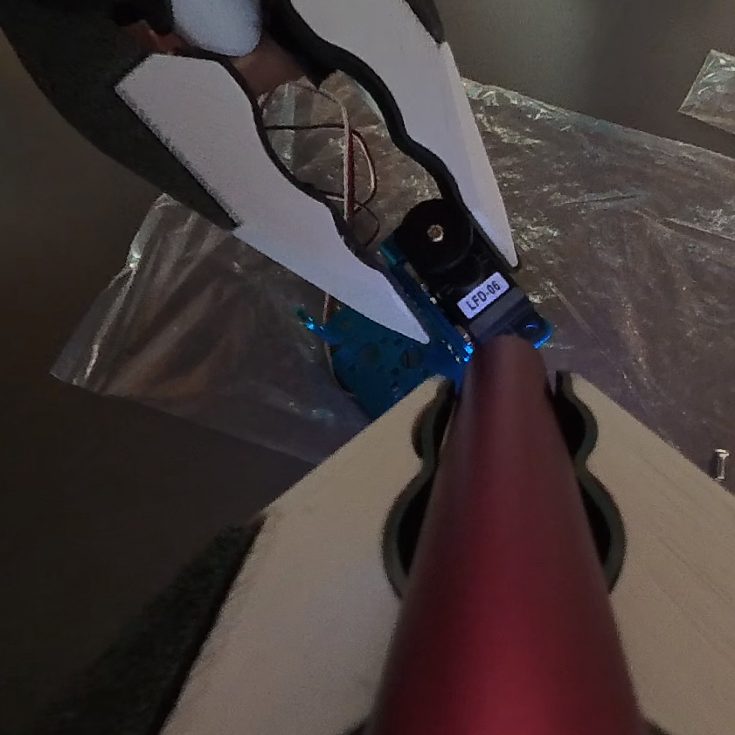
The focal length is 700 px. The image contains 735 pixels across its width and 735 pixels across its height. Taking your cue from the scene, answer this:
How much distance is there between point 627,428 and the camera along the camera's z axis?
10.7 cm

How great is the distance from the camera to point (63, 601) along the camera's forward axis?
23.0 centimetres

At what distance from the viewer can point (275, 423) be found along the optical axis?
0.813 feet

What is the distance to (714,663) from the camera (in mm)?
65

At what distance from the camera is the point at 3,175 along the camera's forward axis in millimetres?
311

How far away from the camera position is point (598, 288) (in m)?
0.26

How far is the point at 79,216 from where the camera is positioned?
0.30 m

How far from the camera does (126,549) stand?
235 mm

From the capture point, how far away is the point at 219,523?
23.5cm
